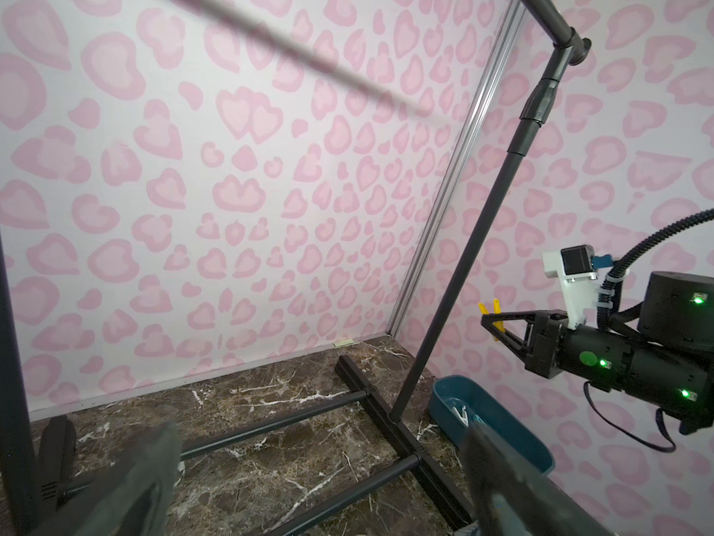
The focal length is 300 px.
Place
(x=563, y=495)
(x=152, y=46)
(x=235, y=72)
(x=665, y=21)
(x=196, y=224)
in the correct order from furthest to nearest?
1. (x=665, y=21)
2. (x=196, y=224)
3. (x=235, y=72)
4. (x=152, y=46)
5. (x=563, y=495)

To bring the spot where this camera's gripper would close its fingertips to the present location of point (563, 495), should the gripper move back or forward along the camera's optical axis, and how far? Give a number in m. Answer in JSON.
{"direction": "back", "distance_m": 0.023}

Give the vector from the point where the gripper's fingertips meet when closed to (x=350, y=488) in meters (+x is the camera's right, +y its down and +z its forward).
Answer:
(-0.002, 0.287, 0.397)

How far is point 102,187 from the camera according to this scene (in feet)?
1.286

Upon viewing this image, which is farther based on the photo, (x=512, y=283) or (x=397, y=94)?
(x=512, y=283)

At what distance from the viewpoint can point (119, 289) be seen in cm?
45.8

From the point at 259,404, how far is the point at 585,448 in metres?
0.720

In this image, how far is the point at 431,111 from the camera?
764 mm

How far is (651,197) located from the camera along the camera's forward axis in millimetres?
638

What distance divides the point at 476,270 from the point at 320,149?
1.774 ft

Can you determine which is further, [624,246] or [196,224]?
[624,246]

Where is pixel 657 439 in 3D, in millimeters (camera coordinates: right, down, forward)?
(566, 307, 652)

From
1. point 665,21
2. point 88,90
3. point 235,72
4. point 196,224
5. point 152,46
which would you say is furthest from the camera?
point 665,21

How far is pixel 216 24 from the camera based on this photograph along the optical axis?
0.412m

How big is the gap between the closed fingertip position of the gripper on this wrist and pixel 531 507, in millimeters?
55

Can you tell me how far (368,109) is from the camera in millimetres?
647

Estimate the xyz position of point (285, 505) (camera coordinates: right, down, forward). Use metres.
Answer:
(-0.114, 0.345, 0.455)

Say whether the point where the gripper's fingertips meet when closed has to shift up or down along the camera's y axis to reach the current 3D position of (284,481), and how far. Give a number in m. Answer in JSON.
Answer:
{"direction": "down", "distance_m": 0.280}

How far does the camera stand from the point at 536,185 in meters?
0.770

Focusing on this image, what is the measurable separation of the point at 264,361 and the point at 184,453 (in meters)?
0.285

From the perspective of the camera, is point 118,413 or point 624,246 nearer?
point 118,413

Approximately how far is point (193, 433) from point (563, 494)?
23.04 inches

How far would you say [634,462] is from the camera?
26.64 inches

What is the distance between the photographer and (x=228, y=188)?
1.693 feet

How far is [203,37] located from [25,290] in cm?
43.0

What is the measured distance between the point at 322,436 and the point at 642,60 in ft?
2.976

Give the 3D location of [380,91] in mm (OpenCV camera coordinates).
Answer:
(46, -351, 648)
